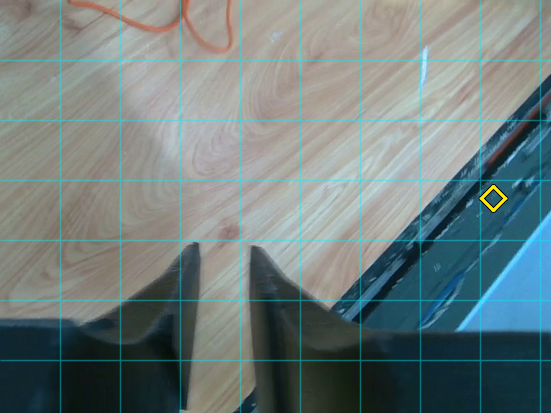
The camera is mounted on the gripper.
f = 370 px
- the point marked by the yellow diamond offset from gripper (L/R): 27.7 cm right
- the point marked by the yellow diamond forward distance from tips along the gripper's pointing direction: 16.9 cm
